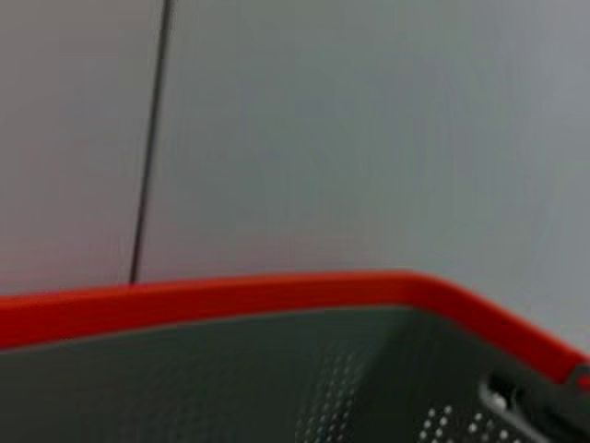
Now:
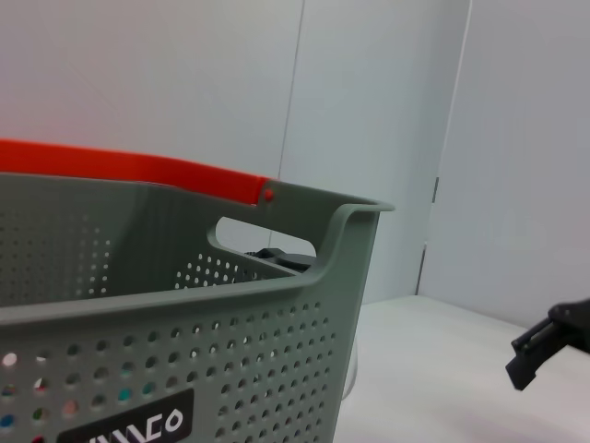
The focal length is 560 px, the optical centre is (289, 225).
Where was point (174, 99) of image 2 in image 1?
[440, 187]
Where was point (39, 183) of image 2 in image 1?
[303, 319]
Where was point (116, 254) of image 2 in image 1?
[364, 380]
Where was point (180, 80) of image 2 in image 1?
[451, 166]
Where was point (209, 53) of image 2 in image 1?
[489, 129]
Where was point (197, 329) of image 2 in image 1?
out of view
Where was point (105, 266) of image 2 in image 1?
[351, 392]
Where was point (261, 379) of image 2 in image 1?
out of view
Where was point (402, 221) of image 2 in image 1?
out of view
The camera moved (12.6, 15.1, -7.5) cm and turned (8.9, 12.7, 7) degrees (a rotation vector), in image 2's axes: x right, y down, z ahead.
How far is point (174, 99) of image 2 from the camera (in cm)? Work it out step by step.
Match in image 1: (440, 187)
Lens distortion: small
Corrected for the turn = (440, 187) rotated by (-8.9, -12.7, -7) degrees = (312, 264)
Disparity in y = 264 - 99 = 165 px
Pixels from centre = 264 - 225 = 39 px
Depth = (focal length * move down - pixels from centre * move ahead) / disparity = (560 * 15.1 - 39 * (-7.5)) / 165 = (8456 - (-292.5)) / 165 = 8748.5 / 165 = 53.0 cm
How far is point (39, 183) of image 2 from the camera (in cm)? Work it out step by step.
Match in image 1: (303, 319)
Lens distortion: small
Corrected for the turn = (303, 319) rotated by (-8.9, -12.7, -7) degrees = (193, 419)
Disparity in y = 419 - 183 = 236 px
Pixels from centre = 419 - 225 = 194 px
Depth = (focal length * move down - pixels from centre * move ahead) / disparity = (560 * 15.1 - 194 * (-7.5)) / 236 = (8456 - (-1455)) / 236 = 9911 / 236 = 42.0 cm
